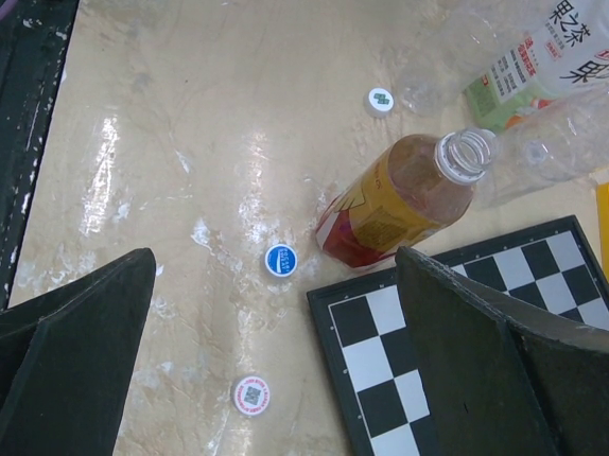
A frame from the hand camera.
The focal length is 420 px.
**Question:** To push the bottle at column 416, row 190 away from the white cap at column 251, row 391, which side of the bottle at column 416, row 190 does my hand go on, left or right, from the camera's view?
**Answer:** Left.

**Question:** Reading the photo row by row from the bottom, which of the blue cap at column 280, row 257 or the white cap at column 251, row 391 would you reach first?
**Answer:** The white cap.

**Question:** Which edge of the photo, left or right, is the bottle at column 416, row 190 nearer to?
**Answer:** Right.

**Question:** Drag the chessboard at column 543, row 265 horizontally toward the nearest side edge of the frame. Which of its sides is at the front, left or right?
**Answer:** Right.

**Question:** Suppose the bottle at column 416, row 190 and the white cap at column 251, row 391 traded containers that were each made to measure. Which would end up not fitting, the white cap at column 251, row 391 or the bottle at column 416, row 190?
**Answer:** The bottle.

